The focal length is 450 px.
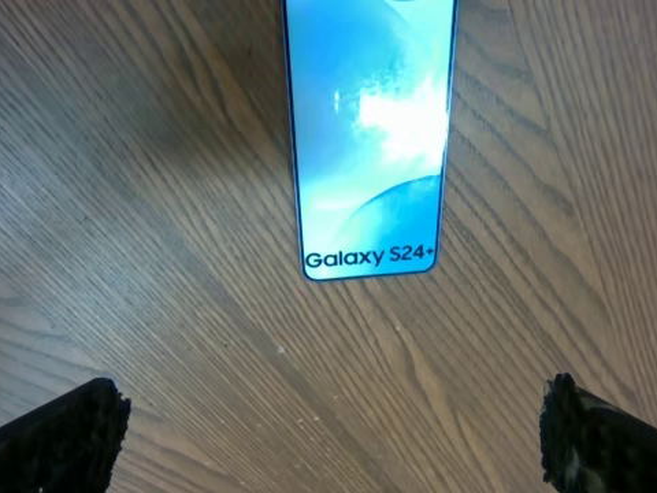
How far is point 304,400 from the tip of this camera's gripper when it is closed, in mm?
209

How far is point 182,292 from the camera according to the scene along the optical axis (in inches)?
9.73

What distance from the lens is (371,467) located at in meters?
0.330

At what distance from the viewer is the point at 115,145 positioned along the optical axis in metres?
0.209

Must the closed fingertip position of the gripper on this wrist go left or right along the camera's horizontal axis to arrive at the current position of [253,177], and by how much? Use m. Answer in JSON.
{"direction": "left", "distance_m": 0.038}

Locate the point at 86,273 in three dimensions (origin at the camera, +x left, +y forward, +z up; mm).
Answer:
(127, 236, -14)

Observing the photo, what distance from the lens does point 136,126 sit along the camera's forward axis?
0.206m

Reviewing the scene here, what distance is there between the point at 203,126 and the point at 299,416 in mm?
196

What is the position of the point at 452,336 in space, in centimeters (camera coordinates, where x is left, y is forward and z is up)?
(-7.9, 28.1, -5.7)

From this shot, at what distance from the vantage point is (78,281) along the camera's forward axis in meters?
0.237

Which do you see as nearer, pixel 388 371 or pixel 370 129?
pixel 370 129

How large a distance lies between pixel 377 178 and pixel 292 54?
69mm

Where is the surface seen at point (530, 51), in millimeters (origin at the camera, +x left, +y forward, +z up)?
(-96, 208, 93)

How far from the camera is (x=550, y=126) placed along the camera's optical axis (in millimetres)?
226

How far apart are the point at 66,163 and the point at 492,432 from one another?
32.3 cm

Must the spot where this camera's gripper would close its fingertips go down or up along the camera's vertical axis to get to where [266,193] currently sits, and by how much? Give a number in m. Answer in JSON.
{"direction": "up", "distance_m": 0.061}

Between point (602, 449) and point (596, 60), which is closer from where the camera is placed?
point (602, 449)

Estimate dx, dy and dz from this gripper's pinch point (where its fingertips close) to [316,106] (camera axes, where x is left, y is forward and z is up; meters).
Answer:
(0.007, 0.106, 0.097)

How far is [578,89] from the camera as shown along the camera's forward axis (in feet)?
0.718

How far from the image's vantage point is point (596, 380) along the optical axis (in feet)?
1.033

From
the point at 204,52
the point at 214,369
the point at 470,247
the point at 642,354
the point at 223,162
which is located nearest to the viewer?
the point at 204,52

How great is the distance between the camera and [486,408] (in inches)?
12.41

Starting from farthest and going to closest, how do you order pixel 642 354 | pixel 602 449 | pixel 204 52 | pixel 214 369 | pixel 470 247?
pixel 642 354, pixel 214 369, pixel 470 247, pixel 204 52, pixel 602 449

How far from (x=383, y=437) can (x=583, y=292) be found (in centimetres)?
16.8

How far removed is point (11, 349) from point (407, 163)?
9.47 inches

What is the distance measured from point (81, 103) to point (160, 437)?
212 millimetres
